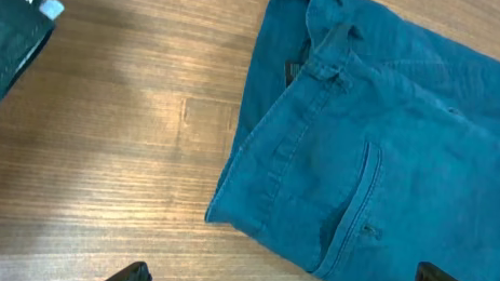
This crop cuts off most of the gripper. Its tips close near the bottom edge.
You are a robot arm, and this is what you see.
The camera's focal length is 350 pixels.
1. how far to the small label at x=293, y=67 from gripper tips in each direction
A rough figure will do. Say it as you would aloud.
right one centimetre; up one centimetre; forward twenty-three centimetres
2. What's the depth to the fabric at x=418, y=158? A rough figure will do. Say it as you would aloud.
thirty-four centimetres
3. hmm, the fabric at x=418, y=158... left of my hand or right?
right
